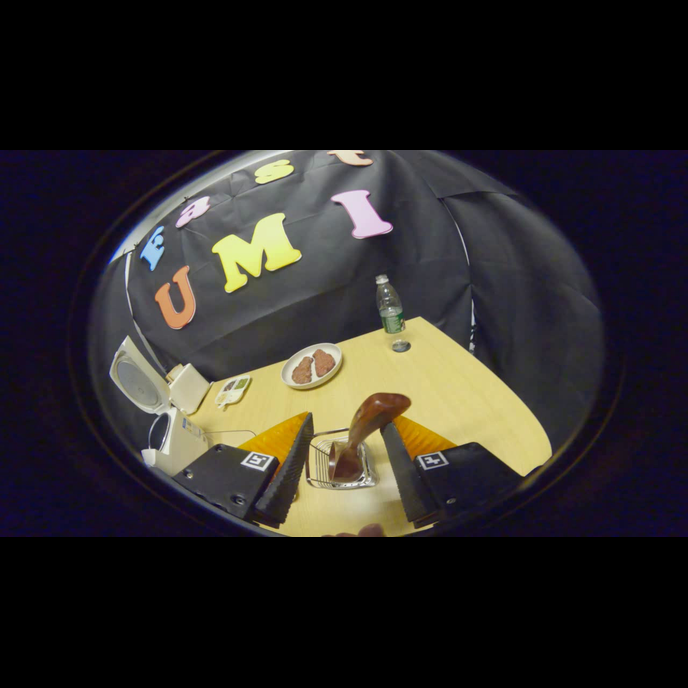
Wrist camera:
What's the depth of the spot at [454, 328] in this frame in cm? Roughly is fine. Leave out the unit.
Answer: 77
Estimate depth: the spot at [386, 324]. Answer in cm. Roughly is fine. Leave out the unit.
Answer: 43
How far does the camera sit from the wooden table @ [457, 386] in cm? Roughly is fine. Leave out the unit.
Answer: 28
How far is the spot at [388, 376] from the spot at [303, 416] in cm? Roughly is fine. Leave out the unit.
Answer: 29
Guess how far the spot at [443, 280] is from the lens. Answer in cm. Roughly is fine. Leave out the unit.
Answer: 64
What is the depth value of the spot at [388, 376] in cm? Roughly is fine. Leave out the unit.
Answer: 39
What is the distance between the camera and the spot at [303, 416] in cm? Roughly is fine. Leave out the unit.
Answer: 13
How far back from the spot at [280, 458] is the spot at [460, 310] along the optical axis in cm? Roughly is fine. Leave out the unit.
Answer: 65
